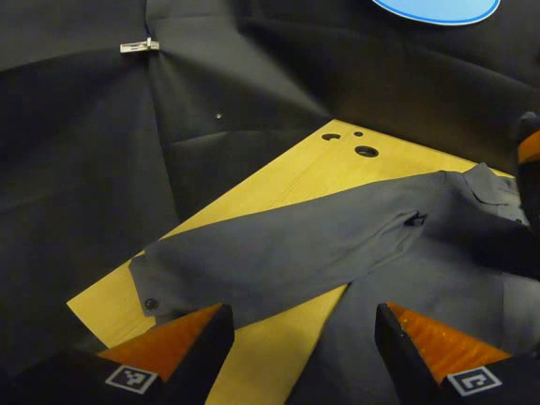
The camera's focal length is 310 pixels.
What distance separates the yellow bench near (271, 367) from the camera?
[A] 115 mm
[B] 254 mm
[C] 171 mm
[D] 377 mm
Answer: [B] 254 mm
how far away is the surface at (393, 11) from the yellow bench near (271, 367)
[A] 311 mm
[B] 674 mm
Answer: [B] 674 mm
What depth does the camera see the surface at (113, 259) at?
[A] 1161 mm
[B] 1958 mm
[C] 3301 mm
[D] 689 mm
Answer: [D] 689 mm
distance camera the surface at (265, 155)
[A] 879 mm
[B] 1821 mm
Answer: [A] 879 mm
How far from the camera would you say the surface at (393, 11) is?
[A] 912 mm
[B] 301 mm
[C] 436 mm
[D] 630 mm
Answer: [C] 436 mm
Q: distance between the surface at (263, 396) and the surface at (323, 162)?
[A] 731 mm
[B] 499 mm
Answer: [B] 499 mm
